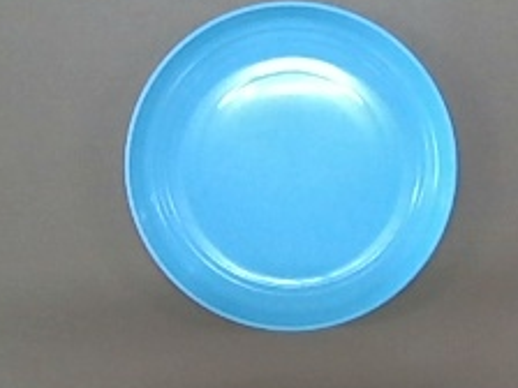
Query: Grasp planning: width of the blue plate at (290, 137)? Use mm.
Result: 197
